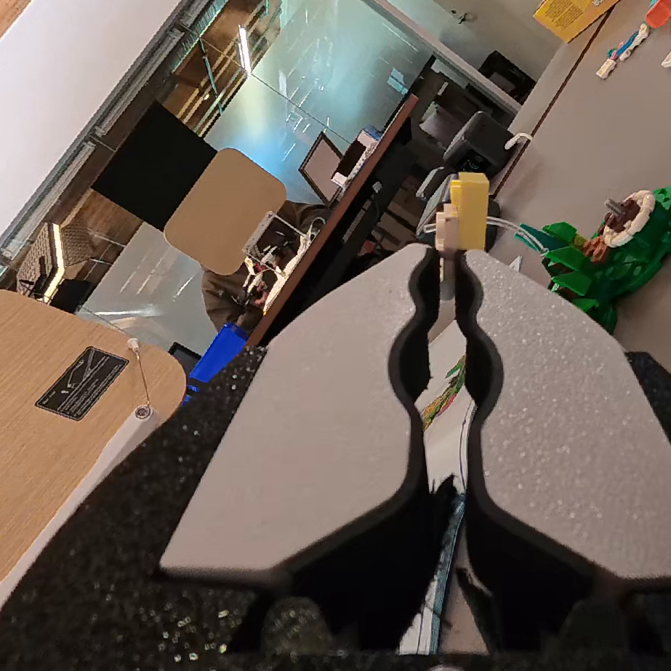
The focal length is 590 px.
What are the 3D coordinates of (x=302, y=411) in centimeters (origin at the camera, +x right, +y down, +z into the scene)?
(-0.3, 1.0, 8.7)

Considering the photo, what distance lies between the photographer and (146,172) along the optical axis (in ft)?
5.546

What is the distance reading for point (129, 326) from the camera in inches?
156.85

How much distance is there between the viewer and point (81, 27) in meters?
3.816

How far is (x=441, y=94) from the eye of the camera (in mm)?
4305

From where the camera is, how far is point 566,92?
1.819ft

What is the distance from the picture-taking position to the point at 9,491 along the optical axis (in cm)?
49.5

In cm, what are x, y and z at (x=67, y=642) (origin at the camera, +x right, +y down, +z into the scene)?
(-2.5, 2.9, 6.5)

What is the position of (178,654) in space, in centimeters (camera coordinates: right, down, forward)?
(-1.4, 3.0, 6.2)

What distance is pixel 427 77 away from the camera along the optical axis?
161.44 inches

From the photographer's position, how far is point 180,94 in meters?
4.072

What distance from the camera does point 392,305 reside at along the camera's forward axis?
10.5 centimetres
